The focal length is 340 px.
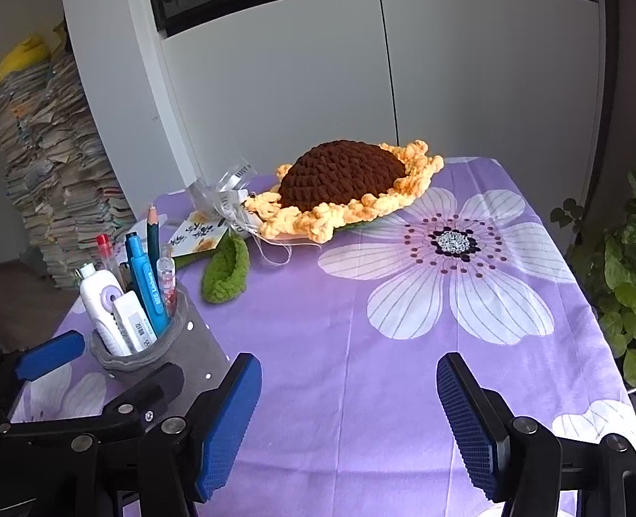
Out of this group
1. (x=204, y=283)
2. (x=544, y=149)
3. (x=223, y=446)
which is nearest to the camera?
(x=223, y=446)

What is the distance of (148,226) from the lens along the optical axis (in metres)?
0.174

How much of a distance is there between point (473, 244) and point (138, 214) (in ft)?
3.125

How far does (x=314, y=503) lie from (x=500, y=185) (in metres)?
0.412

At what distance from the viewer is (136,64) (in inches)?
24.99

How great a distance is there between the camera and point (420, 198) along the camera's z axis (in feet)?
1.298

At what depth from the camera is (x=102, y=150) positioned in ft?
2.868

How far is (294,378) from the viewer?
0.791 feet

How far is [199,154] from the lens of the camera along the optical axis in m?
0.851

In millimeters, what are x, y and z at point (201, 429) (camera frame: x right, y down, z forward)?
(-30, 42, 74)

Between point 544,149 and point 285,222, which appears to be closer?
point 285,222

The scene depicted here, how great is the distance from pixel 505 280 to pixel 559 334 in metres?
0.073

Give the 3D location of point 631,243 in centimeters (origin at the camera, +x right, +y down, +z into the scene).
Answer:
(46.7, -2.8, 34.5)

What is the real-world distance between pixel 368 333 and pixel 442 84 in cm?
63.5

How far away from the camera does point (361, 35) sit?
0.608 meters

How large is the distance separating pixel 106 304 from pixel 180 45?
766 millimetres

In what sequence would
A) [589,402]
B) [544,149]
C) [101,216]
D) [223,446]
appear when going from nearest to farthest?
[223,446] < [589,402] < [544,149] < [101,216]

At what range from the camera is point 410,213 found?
0.375 m

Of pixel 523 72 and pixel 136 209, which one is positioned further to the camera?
pixel 136 209

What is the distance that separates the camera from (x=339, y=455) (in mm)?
187

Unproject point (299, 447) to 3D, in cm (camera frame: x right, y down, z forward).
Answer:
(-1.5, 12.2, 19.6)

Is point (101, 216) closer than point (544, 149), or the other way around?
point (544, 149)

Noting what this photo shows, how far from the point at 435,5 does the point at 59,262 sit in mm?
1807
